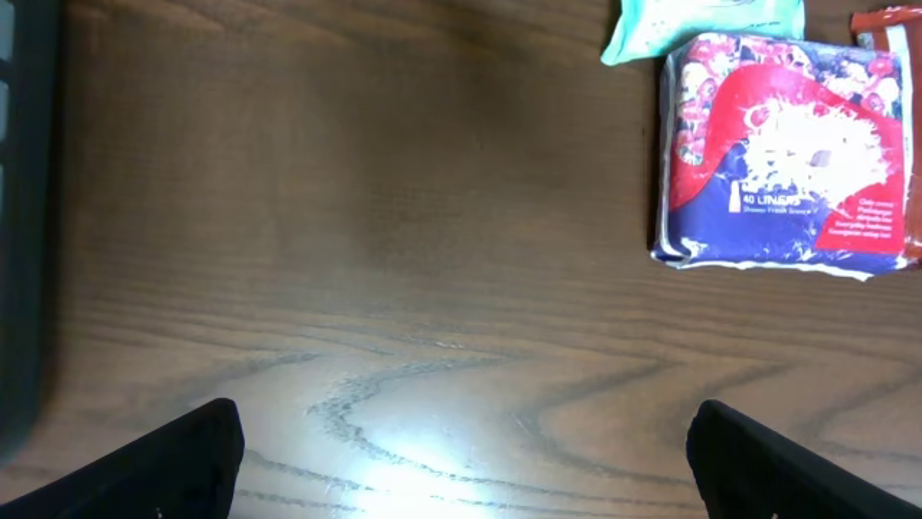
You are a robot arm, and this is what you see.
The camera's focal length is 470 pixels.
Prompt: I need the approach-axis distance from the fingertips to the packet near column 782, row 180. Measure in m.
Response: 0.165 meters

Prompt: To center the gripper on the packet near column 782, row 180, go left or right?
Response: right

